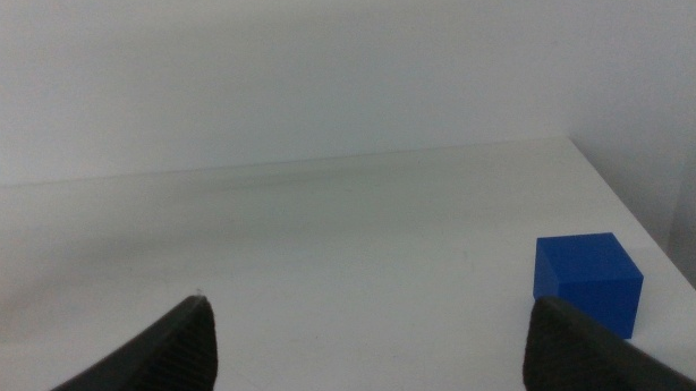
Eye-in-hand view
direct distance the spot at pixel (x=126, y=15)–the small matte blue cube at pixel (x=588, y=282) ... 54 centimeters
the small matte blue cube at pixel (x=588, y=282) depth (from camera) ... 31 centimeters
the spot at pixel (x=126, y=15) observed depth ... 58 centimeters
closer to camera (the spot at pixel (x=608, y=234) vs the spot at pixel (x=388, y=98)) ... the spot at pixel (x=608, y=234)
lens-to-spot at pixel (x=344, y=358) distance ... 35 centimeters
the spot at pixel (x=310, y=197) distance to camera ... 56 centimeters
